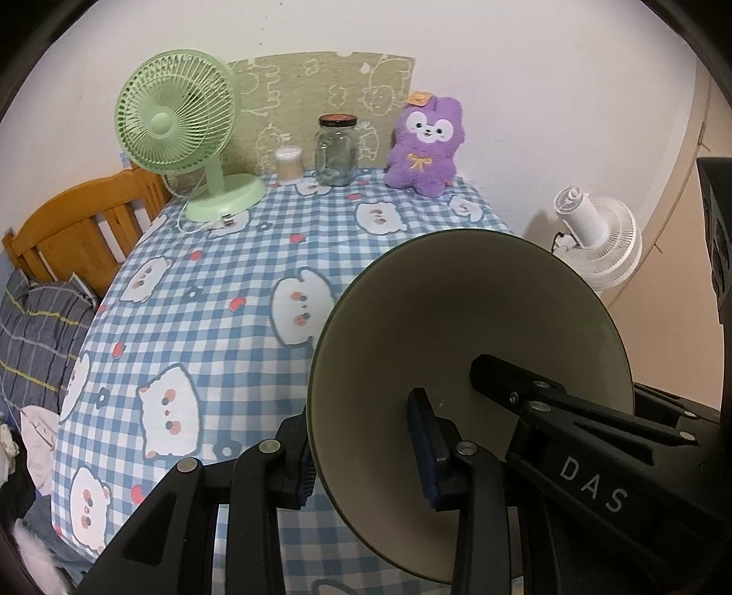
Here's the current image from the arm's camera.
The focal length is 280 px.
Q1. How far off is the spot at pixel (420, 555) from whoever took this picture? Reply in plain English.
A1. Close to 6.7 cm.

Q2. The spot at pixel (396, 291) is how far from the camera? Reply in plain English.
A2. The depth is 10.6 cm.

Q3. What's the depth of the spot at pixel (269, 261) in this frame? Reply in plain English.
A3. The camera is 36.2 cm from the spot at pixel (269, 261).

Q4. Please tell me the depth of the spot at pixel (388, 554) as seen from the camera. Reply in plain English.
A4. Somewhere near 6.2 cm.

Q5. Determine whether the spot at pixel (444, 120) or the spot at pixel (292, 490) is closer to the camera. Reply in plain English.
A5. That would be the spot at pixel (292, 490).

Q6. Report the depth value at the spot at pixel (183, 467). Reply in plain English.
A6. Looks like 6.1 cm.

